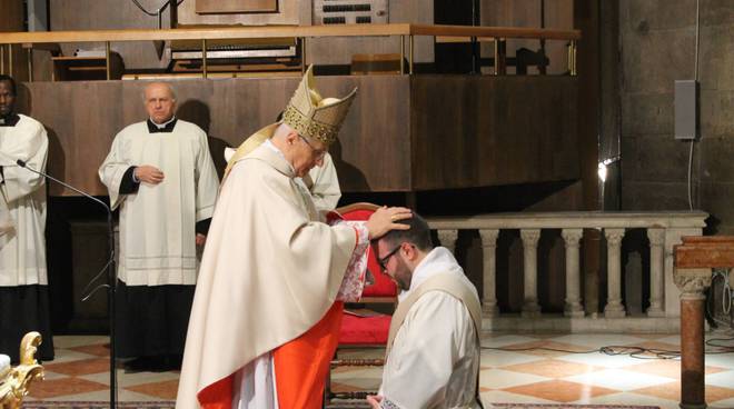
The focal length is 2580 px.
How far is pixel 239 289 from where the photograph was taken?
978 centimetres

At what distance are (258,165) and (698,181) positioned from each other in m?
11.3

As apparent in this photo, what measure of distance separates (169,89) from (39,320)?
1.79 meters

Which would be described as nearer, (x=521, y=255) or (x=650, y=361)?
(x=650, y=361)

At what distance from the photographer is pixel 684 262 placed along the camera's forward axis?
13430 mm

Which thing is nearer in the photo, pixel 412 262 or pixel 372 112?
pixel 412 262

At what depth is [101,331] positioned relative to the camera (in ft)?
63.2

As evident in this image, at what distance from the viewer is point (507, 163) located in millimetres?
19359

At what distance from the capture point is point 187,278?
653 inches

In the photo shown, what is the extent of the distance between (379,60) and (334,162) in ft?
9.12

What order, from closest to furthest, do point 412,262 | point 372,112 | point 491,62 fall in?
1. point 412,262
2. point 372,112
3. point 491,62

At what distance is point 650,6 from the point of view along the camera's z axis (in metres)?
21.8

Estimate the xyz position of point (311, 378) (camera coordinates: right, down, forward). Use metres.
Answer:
(-0.21, 0.67, 9.94)

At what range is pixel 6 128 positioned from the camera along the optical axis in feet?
54.5

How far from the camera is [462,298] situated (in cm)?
839

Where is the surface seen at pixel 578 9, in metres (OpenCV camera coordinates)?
(1.79, -1.65, 21.81)

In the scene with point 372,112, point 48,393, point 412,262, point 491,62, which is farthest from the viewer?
point 491,62

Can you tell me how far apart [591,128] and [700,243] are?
26.1 feet

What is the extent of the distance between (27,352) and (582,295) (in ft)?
33.6

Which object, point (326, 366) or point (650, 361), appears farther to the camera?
point (650, 361)

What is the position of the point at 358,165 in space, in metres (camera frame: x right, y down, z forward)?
(-0.06, -0.27, 17.92)

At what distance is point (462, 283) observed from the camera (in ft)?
27.9

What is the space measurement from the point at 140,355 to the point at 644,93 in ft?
22.9
